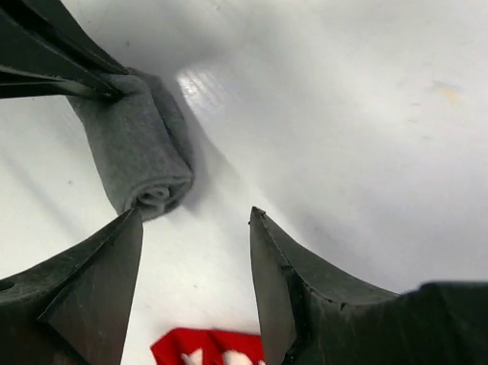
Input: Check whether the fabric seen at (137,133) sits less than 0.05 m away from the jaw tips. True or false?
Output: False
